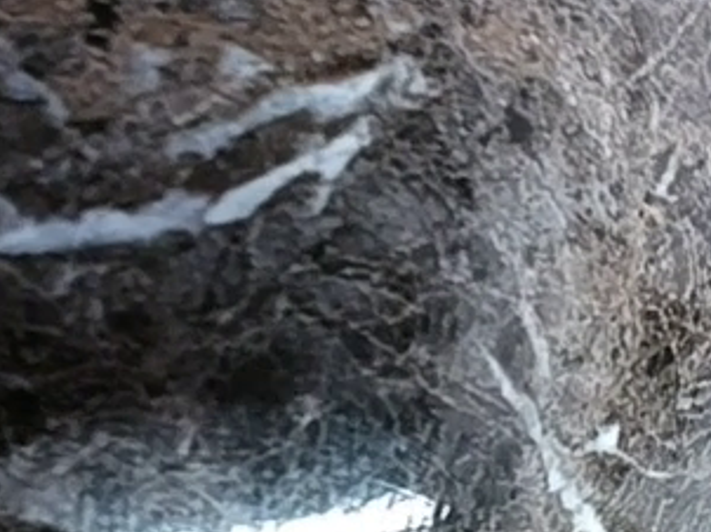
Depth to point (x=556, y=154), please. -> Maybe 137mm.
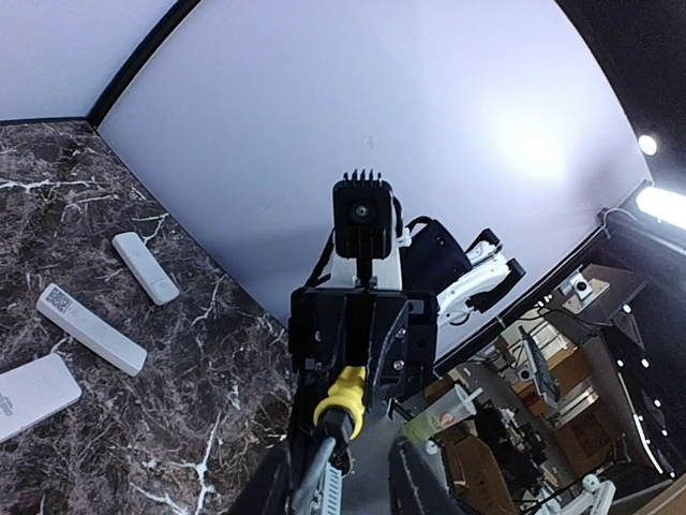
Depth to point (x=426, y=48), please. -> Maybe 638mm.
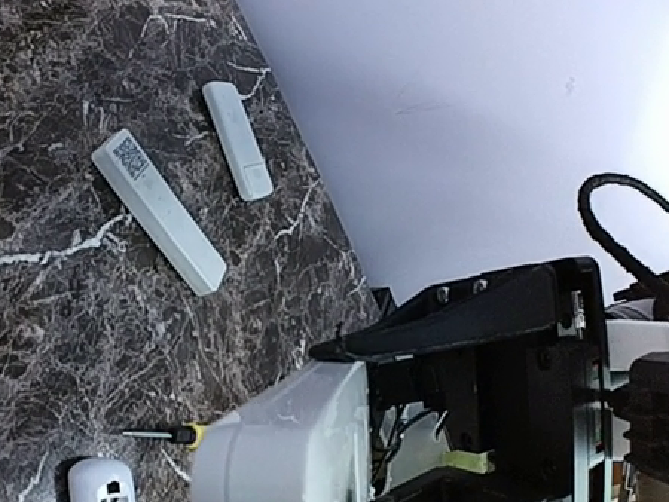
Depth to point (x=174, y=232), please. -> Maybe 382mm.
